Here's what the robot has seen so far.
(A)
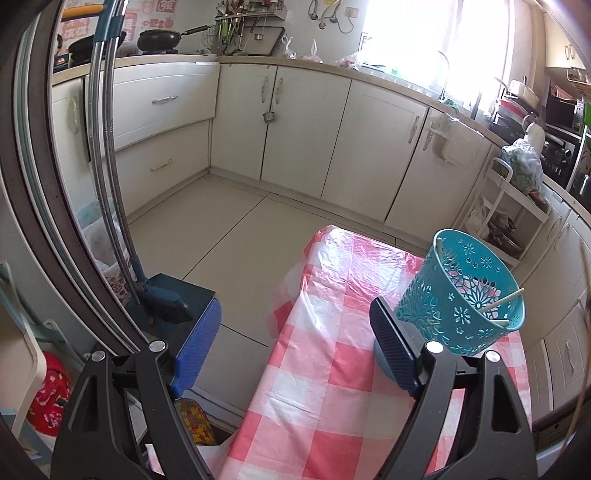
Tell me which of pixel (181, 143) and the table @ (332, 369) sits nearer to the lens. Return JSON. {"result": "table @ (332, 369)"}
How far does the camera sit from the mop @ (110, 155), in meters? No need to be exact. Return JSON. {"result_m": 0.26}
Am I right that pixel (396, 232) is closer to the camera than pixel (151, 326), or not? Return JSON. {"result": false}
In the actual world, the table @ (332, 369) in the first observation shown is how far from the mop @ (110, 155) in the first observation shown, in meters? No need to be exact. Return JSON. {"result_m": 0.44}
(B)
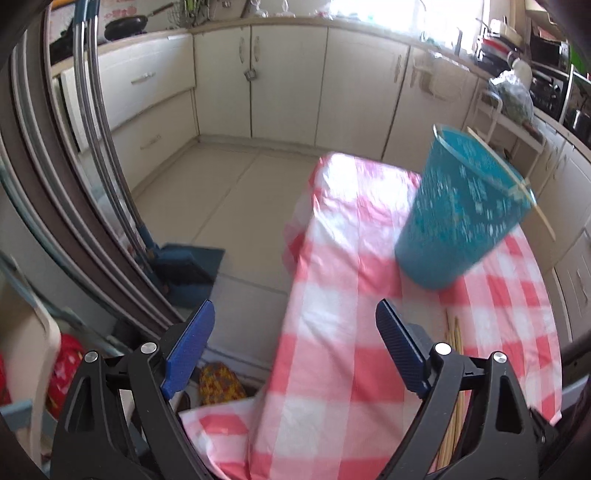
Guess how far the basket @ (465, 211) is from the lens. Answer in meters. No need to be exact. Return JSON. {"result_m": 0.15}
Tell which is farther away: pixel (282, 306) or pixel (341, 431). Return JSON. {"result": "pixel (282, 306)"}
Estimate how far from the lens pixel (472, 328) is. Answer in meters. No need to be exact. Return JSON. {"result_m": 0.20}
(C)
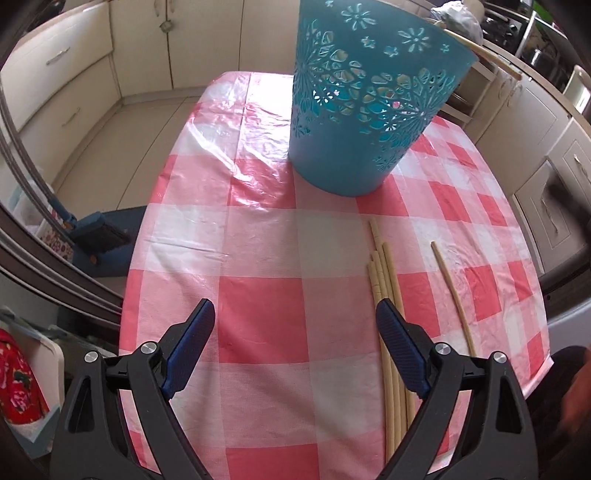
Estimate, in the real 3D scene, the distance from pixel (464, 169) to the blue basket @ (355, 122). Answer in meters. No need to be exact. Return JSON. {"result_m": 0.28}
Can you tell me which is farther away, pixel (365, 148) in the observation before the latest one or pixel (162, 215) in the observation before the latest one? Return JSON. {"result": "pixel (365, 148) in the observation before the latest one"}
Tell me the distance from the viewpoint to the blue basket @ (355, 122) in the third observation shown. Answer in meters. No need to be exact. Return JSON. {"result_m": 0.13}
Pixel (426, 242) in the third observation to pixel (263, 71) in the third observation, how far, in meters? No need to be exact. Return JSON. {"result_m": 1.09}
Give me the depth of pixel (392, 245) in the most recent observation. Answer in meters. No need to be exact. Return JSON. {"result_m": 0.18}
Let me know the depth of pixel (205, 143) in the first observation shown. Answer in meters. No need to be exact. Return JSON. {"result_m": 1.19}
